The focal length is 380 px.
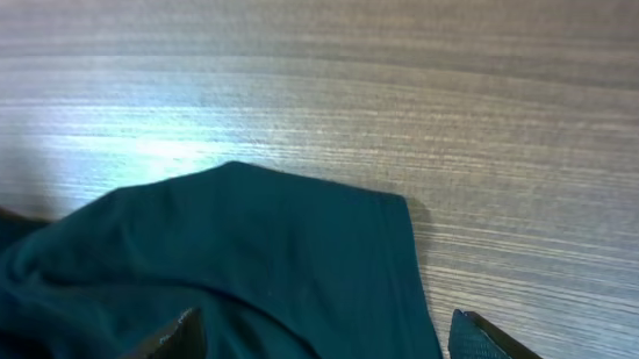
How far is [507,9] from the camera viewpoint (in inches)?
9.43

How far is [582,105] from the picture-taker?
0.220 metres

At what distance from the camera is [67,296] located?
0.295 m

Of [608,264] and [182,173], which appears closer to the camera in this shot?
[608,264]

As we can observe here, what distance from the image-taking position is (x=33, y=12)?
0.355 metres

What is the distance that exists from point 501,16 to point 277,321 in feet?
0.817

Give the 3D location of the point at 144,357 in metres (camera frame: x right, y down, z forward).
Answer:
(-0.031, 0.031, 0.066)

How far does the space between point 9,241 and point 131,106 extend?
6.06 inches

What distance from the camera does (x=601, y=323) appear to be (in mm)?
202

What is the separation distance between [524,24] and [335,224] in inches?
6.97

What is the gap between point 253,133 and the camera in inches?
10.93

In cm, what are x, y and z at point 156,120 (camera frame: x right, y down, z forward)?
(-12.8, -4.6, 30.3)

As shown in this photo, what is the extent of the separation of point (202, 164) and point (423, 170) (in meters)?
0.161

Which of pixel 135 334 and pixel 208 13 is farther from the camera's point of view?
pixel 208 13

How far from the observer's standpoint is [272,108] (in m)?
0.276

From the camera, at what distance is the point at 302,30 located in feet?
0.911

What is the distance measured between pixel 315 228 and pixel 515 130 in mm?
142

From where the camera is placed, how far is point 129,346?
28.0 centimetres

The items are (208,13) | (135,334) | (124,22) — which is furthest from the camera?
(124,22)

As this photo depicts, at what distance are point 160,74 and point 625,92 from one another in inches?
12.71

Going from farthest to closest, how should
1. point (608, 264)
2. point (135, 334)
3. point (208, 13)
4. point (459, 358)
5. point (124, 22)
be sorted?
point (124, 22)
point (208, 13)
point (135, 334)
point (608, 264)
point (459, 358)

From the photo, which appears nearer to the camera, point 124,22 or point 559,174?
point 559,174

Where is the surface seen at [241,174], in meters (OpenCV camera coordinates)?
(-0.056, -0.003, 0.273)
